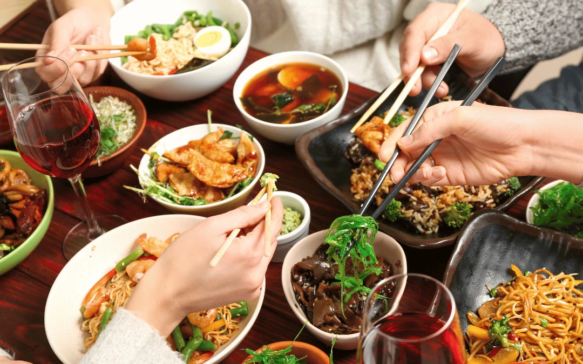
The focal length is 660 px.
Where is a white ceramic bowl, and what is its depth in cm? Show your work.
Position in the image: (100, 266)
Edges: (46, 304), (264, 283)
Size in the image = sqrt((264 - 46)^2 + (304 - 283)^2) = 219 px
Actual size ≈ 20.9 cm
Distance = focal length * actual size / size in the image = 660 * 20.9 / 219 = 63.0 cm
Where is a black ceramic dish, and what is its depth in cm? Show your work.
Position in the image: (339, 168)
Edges: (300, 159), (542, 179)
Size in the image = sqrt((542 - 300)^2 + (179 - 159)^2) = 243 px
Actual size ≈ 27.9 cm
Distance = focal length * actual size / size in the image = 660 * 27.9 / 243 = 75.8 cm
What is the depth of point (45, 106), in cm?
60.5
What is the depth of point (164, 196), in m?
0.701
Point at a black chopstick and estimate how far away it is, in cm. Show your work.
Position in the image: (412, 126)
Edges: (347, 250), (459, 46)
Size in the image = sqrt((459 - 347)^2 + (250 - 46)^2) = 233 px
Actual size ≈ 23.5 cm
Distance = focal length * actual size / size in the image = 660 * 23.5 / 233 = 66.6 cm
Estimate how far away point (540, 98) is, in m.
0.936
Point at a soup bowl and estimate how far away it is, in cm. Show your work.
Position in the image: (310, 249)
Edges: (291, 307), (398, 242)
Size in the image = sqrt((398 - 291)^2 + (307 - 242)^2) = 125 px
Actual size ≈ 11.7 cm
Distance = focal length * actual size / size in the image = 660 * 11.7 / 125 = 61.8 cm
